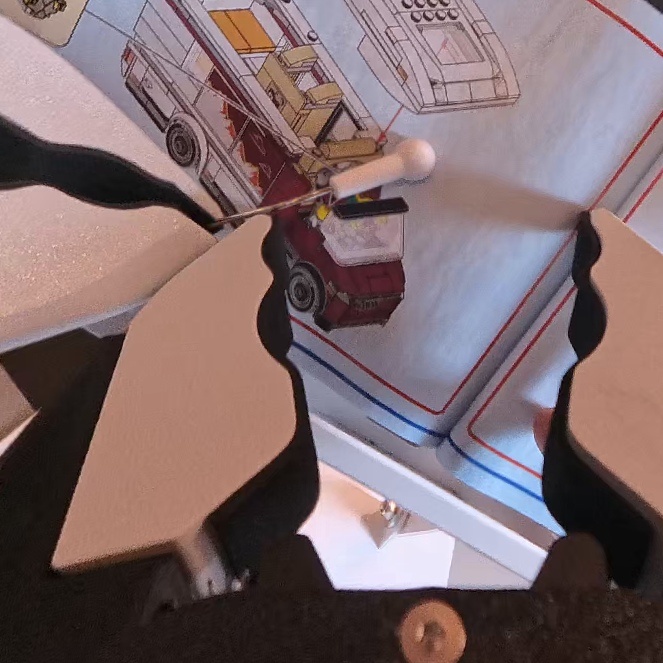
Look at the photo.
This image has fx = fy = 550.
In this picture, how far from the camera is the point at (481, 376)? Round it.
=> 0.14 m
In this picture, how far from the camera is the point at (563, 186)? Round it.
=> 0.12 m
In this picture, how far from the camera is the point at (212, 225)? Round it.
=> 0.13 m
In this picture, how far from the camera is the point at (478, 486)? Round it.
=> 0.15 m
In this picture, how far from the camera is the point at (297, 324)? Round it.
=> 0.15 m
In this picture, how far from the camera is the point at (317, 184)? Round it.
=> 0.14 m
